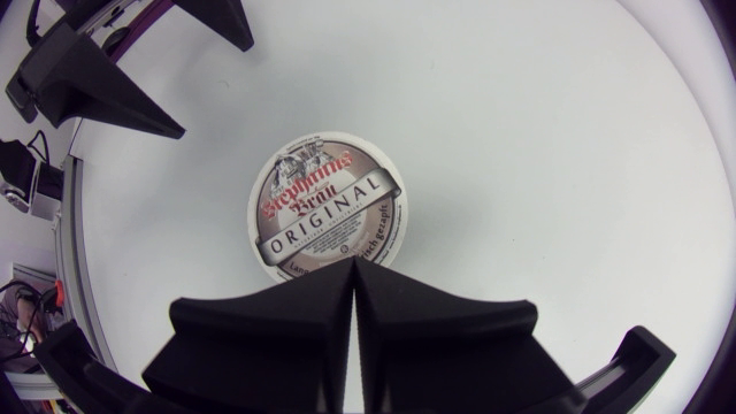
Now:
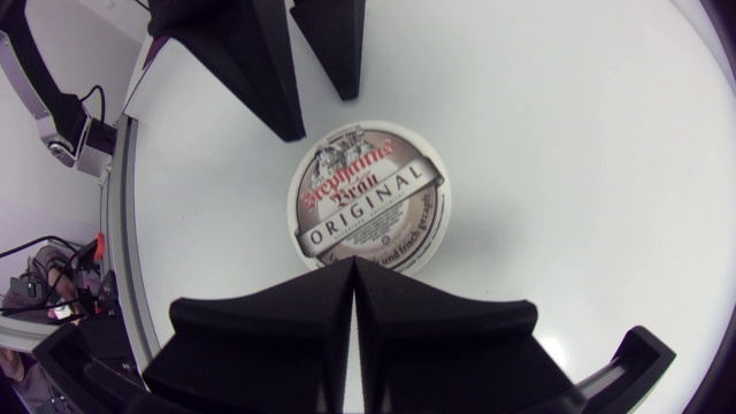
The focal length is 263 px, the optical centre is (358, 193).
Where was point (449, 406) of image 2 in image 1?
on the gripper
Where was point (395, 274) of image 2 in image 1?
on the gripper
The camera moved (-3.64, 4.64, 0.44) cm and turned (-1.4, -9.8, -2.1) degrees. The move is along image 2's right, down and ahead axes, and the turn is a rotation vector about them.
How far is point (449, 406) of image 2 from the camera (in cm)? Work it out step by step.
Match in image 1: it moves with the camera, so can't triangulate
Estimated depth ≈ 3.1 cm
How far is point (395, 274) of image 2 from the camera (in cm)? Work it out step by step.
Match in image 1: it moves with the camera, so can't triangulate
Estimated depth ≈ 9.6 cm
